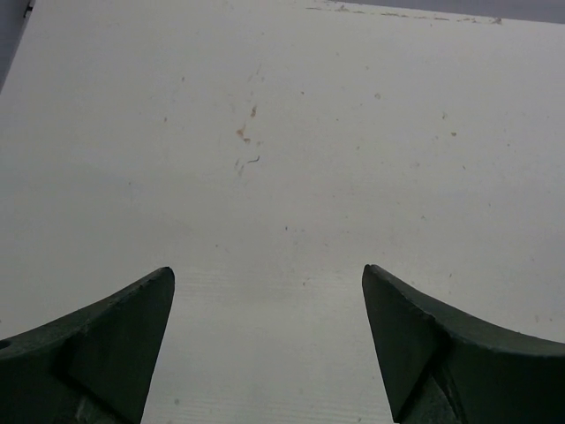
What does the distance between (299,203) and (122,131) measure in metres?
0.228

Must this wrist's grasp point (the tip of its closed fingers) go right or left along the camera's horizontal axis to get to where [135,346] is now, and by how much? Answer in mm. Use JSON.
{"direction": "left", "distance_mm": 40}

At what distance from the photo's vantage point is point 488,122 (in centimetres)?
44.3

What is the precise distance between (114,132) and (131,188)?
7.8 centimetres

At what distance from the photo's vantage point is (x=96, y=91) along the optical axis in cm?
42.2

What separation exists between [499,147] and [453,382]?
1.458 ft

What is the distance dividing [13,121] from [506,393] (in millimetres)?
521

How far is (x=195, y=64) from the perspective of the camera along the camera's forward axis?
0.443m

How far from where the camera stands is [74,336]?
0.078 metres

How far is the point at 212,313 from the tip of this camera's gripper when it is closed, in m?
0.225

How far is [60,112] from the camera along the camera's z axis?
0.411m

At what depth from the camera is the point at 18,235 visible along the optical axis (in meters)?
0.363

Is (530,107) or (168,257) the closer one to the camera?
(168,257)

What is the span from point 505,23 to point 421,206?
0.332m

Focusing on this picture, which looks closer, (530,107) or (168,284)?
(168,284)

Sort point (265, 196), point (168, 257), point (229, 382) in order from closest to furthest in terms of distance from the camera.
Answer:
point (229, 382), point (168, 257), point (265, 196)

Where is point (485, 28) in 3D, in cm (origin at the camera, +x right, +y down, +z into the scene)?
(28.7, -27.0, 49.4)

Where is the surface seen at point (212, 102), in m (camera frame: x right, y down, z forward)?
(-0.094, -0.140, 0.427)

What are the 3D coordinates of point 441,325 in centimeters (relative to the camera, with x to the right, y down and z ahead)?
(3.7, 2.7, 8.3)

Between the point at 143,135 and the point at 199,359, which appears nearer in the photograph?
the point at 199,359

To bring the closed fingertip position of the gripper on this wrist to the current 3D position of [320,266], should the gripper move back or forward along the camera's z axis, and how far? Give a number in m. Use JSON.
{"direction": "forward", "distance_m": 0.223}

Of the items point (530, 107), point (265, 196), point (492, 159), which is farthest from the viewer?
point (530, 107)

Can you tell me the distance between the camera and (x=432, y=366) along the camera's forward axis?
3.27 inches

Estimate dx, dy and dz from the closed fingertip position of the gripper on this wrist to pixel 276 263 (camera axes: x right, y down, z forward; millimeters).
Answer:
(-4, 28, 221)

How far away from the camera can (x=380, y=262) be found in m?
0.376

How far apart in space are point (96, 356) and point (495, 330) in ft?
0.318

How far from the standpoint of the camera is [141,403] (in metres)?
0.114
